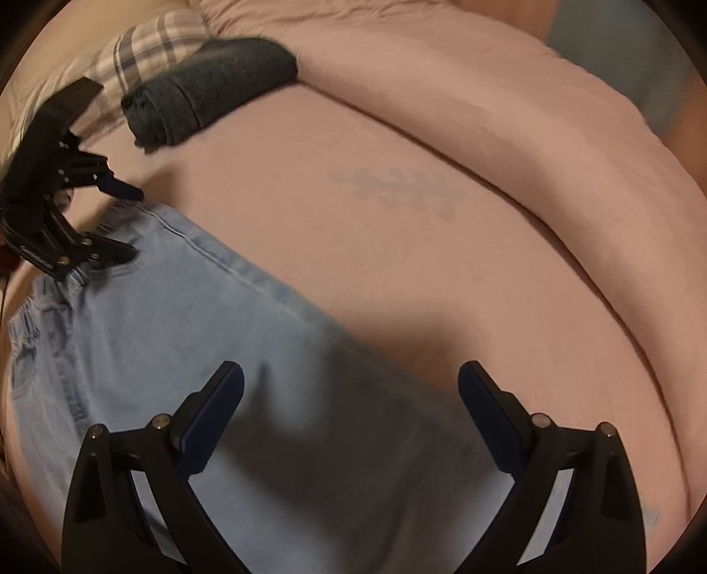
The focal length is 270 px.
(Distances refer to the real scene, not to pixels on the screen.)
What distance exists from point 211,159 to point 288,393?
20.7cm

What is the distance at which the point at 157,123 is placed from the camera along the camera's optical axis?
0.177m

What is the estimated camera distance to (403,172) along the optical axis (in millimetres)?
183

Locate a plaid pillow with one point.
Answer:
(146, 39)

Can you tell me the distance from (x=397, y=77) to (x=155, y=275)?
0.239m

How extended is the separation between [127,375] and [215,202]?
13.4 cm

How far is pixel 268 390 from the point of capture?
12.1 centimetres

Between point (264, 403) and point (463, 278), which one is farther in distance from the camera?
point (463, 278)

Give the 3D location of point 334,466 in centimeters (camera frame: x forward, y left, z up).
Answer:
(10.6, 0.9, -8.3)

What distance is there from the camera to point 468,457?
10.4 centimetres

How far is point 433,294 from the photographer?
0.461 ft

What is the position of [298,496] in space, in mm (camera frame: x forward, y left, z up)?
(98, 26, -98)

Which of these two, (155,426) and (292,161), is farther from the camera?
(292,161)

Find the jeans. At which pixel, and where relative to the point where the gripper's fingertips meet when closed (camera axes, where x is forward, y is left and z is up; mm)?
[176,309], offset (3, 104, 24)

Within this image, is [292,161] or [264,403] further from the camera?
[292,161]

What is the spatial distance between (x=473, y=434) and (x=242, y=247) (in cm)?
16.6

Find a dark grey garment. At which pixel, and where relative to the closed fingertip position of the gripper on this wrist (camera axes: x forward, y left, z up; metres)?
[212,84], offset (0.061, 0.146, 0.245)

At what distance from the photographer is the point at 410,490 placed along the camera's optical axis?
0.099m

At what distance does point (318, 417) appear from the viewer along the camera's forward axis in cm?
11.6

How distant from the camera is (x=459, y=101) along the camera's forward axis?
0.153m
